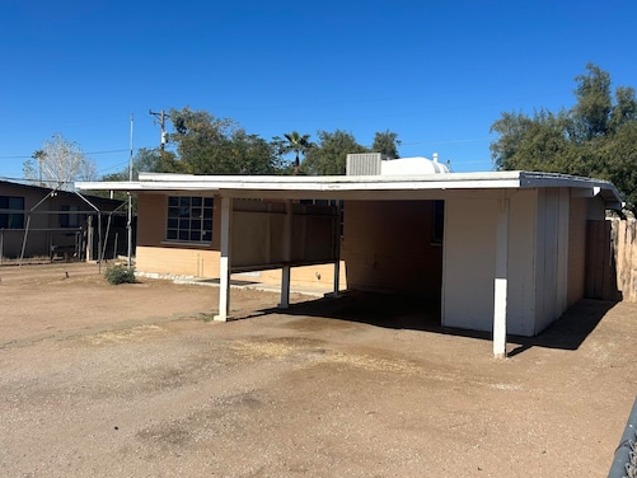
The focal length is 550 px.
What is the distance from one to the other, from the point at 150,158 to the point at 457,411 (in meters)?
47.4

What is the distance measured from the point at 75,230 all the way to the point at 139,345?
52.4ft

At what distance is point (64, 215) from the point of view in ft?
78.8

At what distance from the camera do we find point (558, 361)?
7.44m

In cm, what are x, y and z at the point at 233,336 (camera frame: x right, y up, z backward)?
(-136, -155, -877)

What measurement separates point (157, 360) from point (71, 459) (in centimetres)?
297

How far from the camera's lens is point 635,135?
19.2 meters

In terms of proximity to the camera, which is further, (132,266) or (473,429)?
(132,266)

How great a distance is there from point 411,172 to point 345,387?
8422mm

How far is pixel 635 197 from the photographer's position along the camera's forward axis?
18.7m

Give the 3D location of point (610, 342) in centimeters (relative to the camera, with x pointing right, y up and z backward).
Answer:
(461, -163, -863)

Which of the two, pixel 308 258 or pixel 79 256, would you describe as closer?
pixel 308 258

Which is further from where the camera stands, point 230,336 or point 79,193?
point 79,193

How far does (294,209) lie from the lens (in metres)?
11.5

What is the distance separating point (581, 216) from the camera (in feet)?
42.1

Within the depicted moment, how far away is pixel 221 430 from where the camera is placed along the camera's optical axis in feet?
15.9

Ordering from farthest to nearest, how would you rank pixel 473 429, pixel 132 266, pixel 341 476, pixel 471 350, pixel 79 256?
1. pixel 79 256
2. pixel 132 266
3. pixel 471 350
4. pixel 473 429
5. pixel 341 476

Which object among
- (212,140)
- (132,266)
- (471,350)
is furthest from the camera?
(212,140)

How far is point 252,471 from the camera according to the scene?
4087 millimetres

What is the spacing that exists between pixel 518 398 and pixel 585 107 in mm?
23363

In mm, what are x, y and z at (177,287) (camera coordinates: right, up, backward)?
(-3799, -1311, -14763)

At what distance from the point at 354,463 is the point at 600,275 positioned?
11.4 m

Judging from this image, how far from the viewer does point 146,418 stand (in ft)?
16.8
